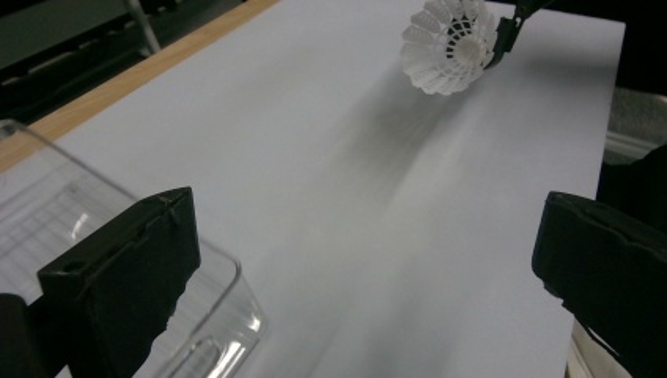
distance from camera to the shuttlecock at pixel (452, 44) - 25.5 centimeters
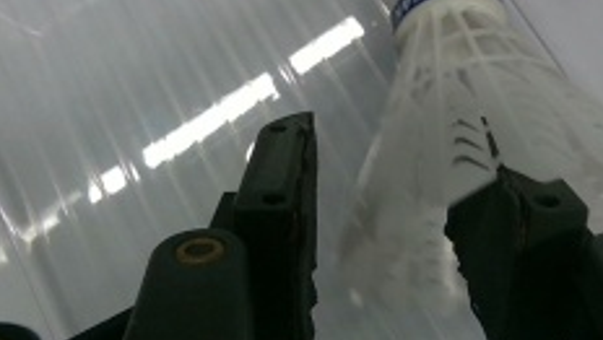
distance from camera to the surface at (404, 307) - 14.3 centimeters
